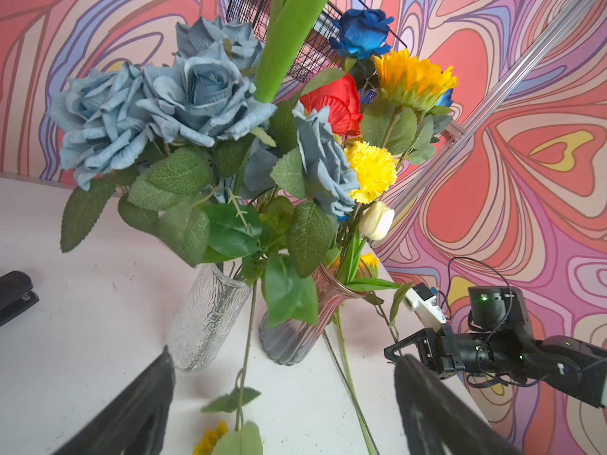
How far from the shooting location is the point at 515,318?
427 mm

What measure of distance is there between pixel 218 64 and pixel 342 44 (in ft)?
0.698

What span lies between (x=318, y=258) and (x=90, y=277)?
0.398m

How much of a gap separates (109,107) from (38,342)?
1.104 ft

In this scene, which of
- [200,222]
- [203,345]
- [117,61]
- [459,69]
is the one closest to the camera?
[200,222]

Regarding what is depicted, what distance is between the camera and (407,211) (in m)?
0.980

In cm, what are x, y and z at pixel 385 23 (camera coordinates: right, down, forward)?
(9.1, -21.7, 29.3)

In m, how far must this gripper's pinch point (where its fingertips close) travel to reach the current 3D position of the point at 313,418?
0.408

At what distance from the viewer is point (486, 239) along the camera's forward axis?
0.776 meters

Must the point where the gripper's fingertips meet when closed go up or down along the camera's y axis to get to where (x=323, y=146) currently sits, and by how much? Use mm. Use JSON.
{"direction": "up", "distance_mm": 101}

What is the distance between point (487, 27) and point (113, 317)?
0.982m

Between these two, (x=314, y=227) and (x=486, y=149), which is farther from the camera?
(x=486, y=149)

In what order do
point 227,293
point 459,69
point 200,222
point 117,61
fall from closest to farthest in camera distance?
point 200,222 → point 227,293 → point 117,61 → point 459,69

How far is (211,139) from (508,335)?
0.510m

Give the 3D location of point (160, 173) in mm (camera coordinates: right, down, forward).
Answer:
(-91, -32, 154)

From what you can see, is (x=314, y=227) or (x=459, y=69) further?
(x=459, y=69)

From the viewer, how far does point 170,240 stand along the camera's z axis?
169 millimetres

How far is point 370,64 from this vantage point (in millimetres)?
308

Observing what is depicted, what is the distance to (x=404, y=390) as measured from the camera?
0.092m

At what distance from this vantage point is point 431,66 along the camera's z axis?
243mm

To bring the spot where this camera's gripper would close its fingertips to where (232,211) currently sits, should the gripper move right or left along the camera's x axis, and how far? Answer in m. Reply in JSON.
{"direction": "left", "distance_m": 0.048}

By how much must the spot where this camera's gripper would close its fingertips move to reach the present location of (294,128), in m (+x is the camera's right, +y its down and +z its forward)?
(0.001, -0.112, 0.076)

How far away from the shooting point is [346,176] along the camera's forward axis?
192 millimetres

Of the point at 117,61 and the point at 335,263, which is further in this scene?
the point at 117,61

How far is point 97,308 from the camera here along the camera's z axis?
0.354m

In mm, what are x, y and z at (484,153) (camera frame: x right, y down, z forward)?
(540, -209, 810)

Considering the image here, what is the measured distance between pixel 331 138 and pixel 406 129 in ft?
0.580
